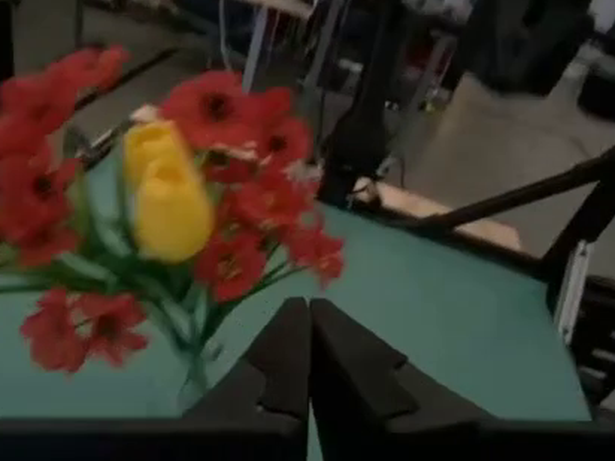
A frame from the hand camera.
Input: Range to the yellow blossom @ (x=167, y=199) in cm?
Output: ~18.8 centimetres
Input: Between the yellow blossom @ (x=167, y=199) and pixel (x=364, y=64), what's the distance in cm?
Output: ~56.2 centimetres
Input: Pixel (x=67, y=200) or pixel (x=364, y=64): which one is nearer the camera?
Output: Pixel (x=67, y=200)
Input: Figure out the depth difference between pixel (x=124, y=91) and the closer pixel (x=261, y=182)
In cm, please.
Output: ~294.6 centimetres
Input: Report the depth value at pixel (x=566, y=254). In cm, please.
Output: ~78.8 centimetres
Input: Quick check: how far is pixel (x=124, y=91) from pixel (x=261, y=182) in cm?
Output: ~331.6 centimetres
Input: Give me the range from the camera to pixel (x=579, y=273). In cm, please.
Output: ~76.1 centimetres
